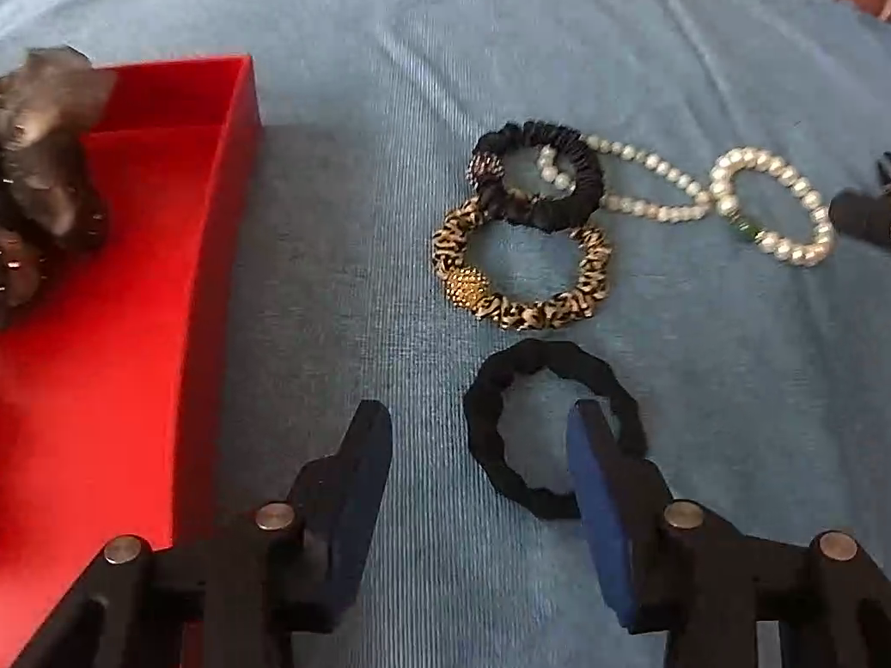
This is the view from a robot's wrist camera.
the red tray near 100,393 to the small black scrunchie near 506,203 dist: 0.147 m.
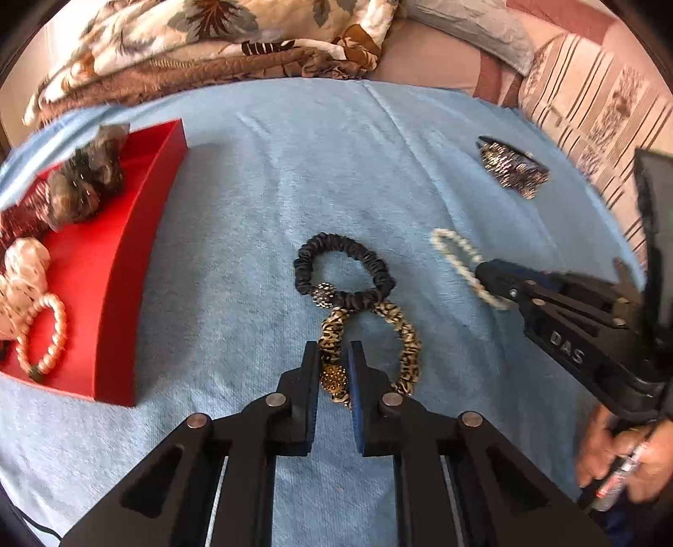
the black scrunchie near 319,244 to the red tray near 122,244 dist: 0.119 m.
